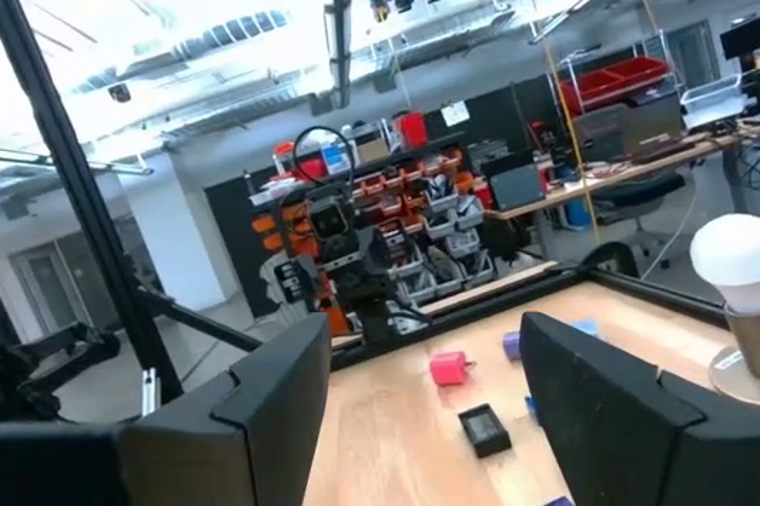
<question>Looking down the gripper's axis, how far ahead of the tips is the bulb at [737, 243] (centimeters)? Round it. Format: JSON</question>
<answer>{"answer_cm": 22}</answer>
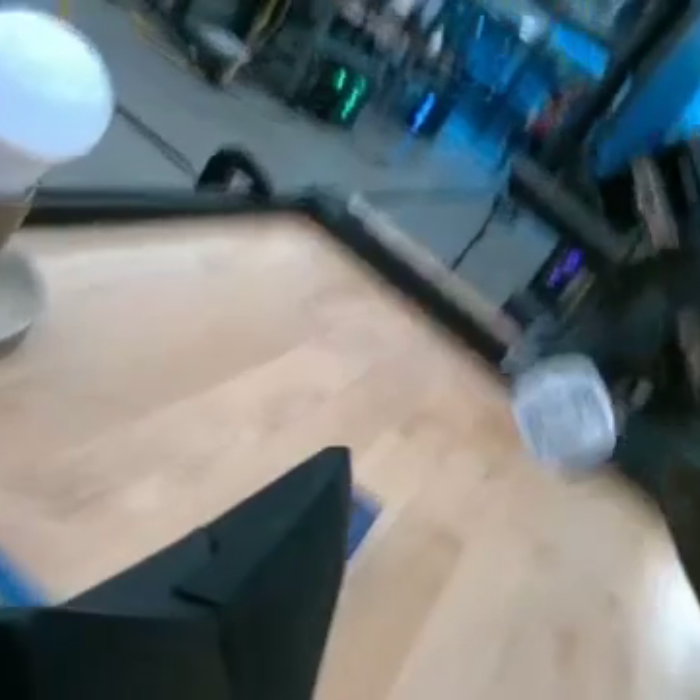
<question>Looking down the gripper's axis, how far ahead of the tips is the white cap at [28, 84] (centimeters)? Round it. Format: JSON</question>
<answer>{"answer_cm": 17}</answer>
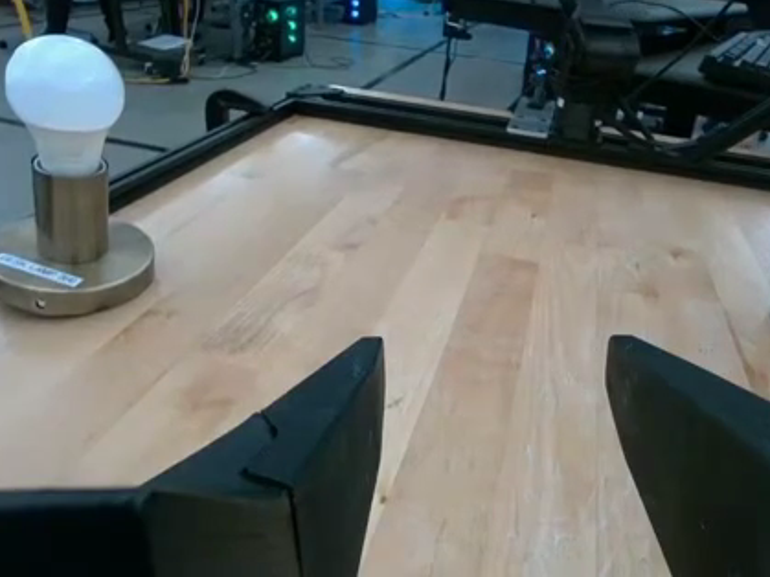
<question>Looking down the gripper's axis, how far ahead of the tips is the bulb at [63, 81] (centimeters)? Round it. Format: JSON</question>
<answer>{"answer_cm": 24}</answer>
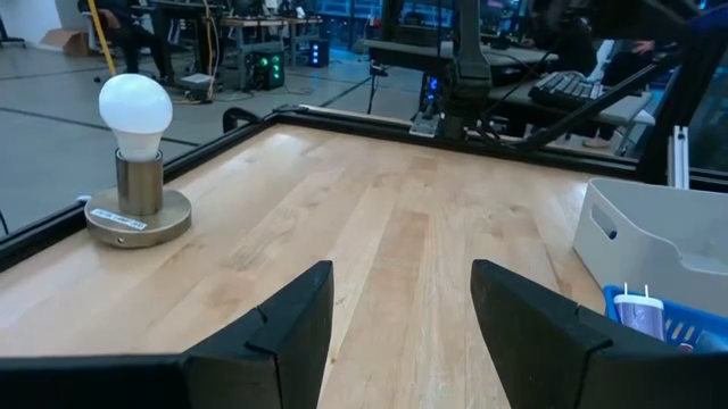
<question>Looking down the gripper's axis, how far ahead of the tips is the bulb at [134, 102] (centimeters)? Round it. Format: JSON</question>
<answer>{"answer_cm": 24}</answer>
